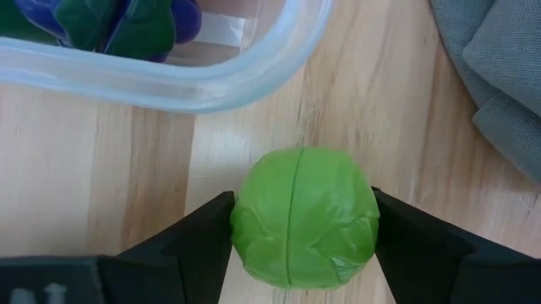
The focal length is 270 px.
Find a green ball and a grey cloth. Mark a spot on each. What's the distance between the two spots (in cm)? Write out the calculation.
Green ball: pixel (305, 215), depth ≈ 7.9 cm
Grey cloth: pixel (489, 28), depth ≈ 8.9 cm
Offset across the image ≈ 8.6 cm
Depth offset = 8.9 - 7.9 = 1.0 cm
Total distance = √(offset across the image² + depth offset²) = √(8.6² + 1.0²) = 8.7 cm
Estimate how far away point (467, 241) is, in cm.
6.4
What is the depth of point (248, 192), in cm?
8.7
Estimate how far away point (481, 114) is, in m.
0.105
